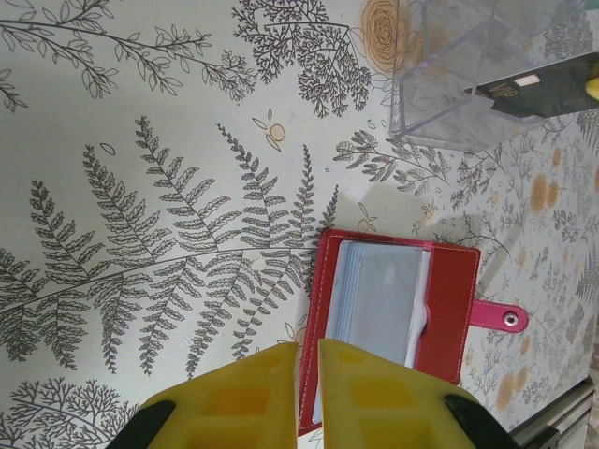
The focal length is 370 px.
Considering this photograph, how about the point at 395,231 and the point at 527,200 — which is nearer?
the point at 395,231

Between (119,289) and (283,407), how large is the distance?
0.089 m

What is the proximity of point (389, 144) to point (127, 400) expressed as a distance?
0.574 ft

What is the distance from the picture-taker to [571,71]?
0.553 feet

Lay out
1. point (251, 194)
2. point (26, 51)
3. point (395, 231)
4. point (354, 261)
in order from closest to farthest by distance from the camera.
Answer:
point (26, 51) < point (251, 194) < point (354, 261) < point (395, 231)

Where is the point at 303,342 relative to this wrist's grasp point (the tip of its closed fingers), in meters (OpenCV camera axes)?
(-0.001, 0.025, 0.090)

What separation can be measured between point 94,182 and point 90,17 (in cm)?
5.1

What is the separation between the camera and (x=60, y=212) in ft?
0.368

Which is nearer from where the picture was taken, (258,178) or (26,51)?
(26,51)

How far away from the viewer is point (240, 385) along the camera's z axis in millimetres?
71

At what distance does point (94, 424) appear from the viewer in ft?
0.412

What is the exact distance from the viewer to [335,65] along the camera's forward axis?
0.175 metres

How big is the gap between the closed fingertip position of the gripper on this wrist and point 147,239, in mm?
74

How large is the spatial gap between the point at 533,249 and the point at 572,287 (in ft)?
0.551

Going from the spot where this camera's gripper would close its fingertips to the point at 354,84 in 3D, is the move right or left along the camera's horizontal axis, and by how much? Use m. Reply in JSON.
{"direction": "right", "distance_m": 0.024}

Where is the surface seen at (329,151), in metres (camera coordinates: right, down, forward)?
(0.013, -0.036, 0.179)

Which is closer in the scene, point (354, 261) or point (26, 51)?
point (26, 51)

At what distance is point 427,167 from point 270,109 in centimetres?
12.3

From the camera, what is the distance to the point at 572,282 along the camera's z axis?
1.549 feet

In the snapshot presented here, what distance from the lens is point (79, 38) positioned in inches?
4.32

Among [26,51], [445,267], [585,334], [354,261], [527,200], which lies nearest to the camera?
[26,51]

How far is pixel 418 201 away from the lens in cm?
23.2

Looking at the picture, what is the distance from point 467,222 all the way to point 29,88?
268mm

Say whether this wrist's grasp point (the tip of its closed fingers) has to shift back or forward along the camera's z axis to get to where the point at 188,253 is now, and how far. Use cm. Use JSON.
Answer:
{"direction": "forward", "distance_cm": 4.6}

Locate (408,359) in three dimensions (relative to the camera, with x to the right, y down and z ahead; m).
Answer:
(0.069, 0.087, 0.236)

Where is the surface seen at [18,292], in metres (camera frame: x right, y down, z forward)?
(-0.085, 0.020, 0.108)

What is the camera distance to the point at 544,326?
1.384 ft
